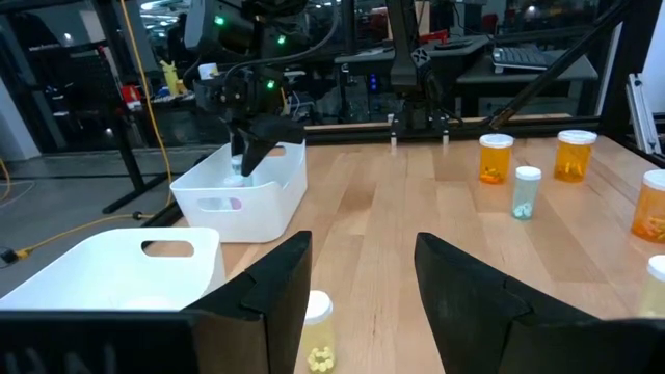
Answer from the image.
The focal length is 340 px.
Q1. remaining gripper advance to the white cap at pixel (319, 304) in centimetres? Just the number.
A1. 10.5

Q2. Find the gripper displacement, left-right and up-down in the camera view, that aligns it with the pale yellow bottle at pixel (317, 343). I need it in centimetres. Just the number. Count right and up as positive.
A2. [-2.4, -14.1]

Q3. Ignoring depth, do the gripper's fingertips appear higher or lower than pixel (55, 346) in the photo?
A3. higher

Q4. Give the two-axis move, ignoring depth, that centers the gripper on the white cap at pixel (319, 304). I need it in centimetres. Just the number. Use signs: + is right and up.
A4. [-2.2, -10.6]

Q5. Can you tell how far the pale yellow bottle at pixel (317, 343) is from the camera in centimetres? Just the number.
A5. 25.4

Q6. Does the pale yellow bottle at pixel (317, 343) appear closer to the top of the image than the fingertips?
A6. no

